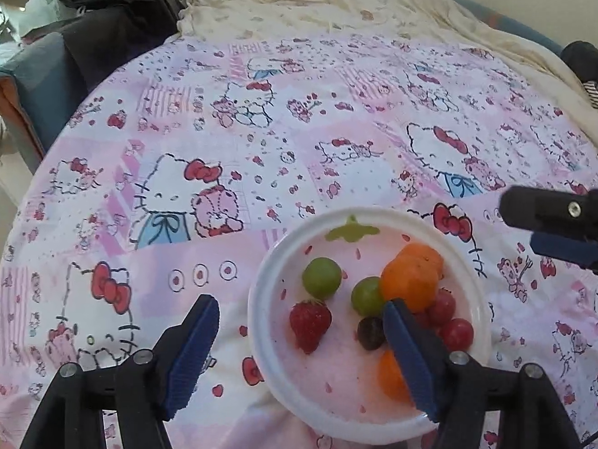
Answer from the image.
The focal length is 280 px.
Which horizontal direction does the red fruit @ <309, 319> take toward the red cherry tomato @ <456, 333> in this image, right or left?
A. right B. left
A.
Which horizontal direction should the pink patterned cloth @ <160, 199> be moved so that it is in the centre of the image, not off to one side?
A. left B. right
B.
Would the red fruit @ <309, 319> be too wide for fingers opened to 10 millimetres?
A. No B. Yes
B.
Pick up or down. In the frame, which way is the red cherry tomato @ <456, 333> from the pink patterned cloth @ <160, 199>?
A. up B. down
B.
